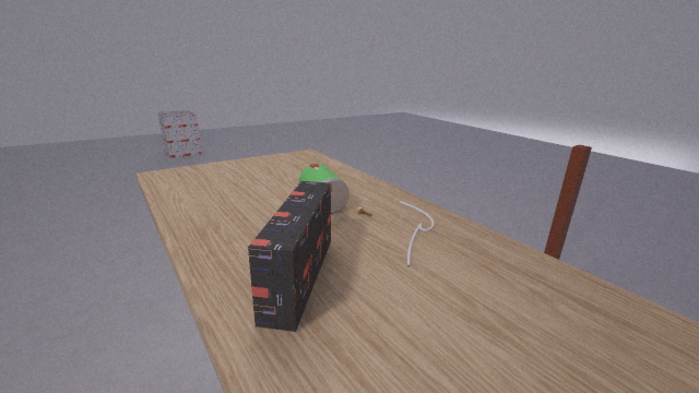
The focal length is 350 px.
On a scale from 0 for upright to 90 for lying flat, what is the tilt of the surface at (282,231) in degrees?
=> 90
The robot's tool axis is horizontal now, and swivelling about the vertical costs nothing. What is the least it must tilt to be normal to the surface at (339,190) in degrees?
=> 1
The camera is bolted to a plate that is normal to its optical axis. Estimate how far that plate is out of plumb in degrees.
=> 22
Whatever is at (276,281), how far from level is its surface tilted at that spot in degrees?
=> 90
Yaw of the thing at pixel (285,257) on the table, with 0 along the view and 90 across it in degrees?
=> 7
